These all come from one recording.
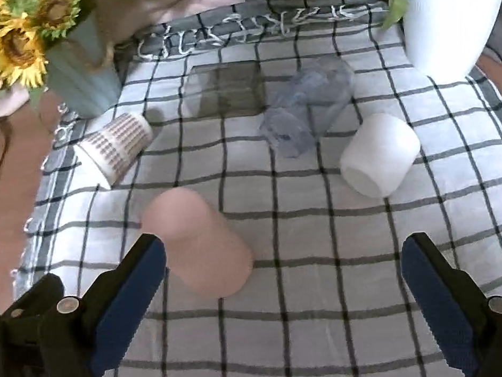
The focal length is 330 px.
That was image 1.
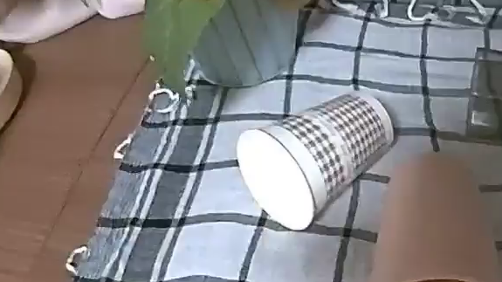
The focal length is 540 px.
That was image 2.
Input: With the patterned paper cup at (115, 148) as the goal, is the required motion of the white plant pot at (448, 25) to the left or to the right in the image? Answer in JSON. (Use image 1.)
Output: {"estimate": "left"}
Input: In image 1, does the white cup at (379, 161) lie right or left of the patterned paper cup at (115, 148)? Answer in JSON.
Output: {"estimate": "right"}
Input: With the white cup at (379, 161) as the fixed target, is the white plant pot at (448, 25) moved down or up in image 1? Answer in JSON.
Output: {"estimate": "down"}
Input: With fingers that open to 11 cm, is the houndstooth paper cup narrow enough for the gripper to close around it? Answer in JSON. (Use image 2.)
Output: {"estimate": true}
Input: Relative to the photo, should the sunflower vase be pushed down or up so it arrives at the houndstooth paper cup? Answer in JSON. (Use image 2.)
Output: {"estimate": "down"}
